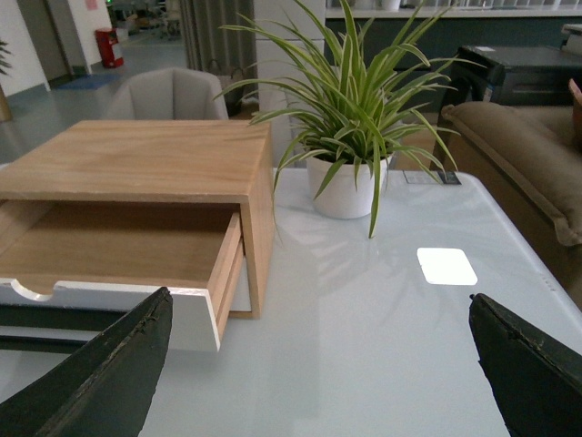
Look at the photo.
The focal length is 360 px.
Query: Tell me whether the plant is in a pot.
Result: Yes, it is.
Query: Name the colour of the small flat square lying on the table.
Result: The small flat square is white.
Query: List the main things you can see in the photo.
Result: There is a potted plant, a wooden box-like unit with an open drawer, a white square, a table, a chair back and a dark gripper.
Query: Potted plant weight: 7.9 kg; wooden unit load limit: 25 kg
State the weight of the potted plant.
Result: 7.9 kg
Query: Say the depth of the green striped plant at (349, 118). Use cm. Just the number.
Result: 65
